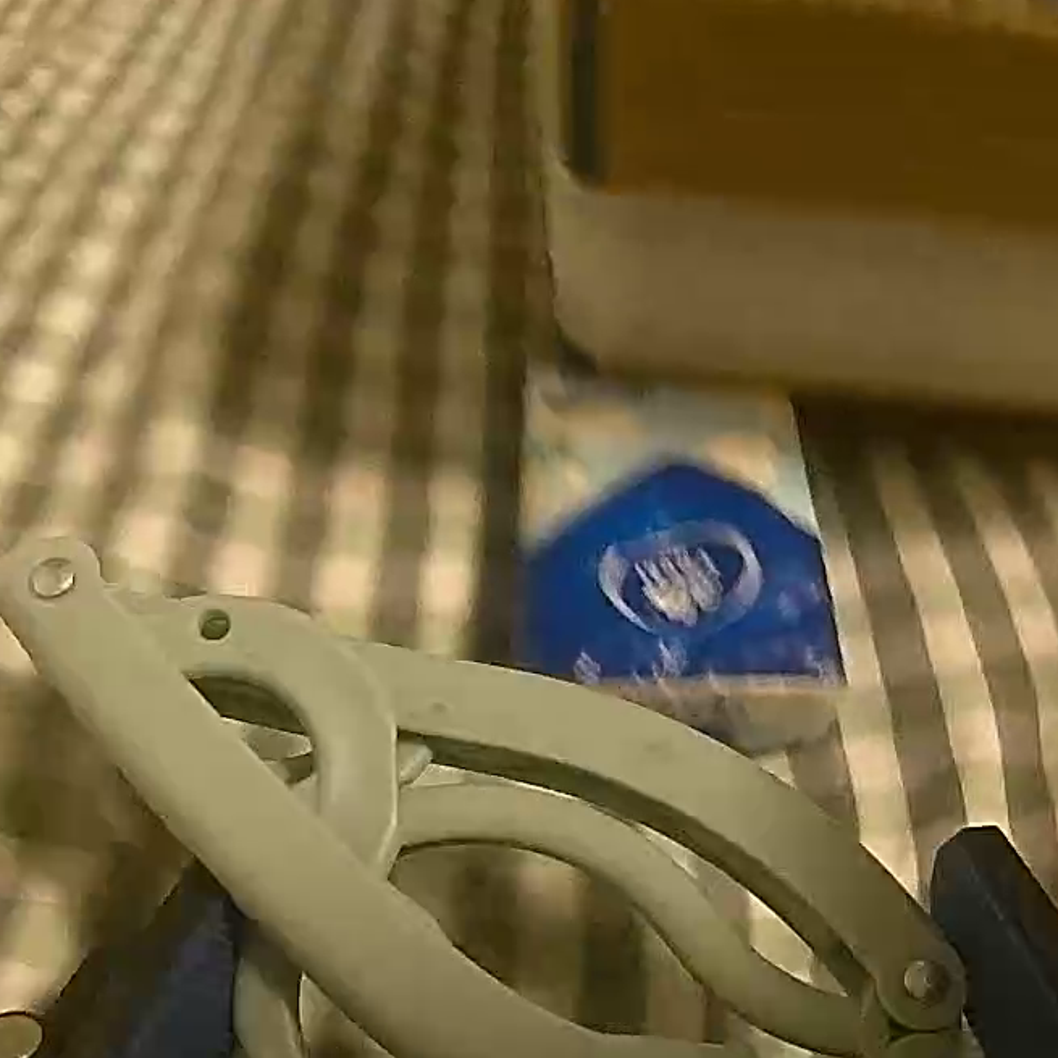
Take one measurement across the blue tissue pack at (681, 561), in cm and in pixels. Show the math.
True size ≈ 5.2 cm
Endpoints: (521, 555), (826, 567)
Size in the image = √((826 − 521)² + (567 − 555)²) = 305 px
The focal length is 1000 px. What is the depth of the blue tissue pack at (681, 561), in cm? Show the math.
Depth = focal length × true size / size in the image = 1000 × 5.2 / 305 = 17.0 cm
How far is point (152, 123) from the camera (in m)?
0.231
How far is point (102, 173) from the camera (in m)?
0.216
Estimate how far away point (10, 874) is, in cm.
11.9
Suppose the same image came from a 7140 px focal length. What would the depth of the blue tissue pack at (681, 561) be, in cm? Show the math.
Depth = focal length × true size / size in the image = 7140 × 5.2 / 305 = 121.7 cm
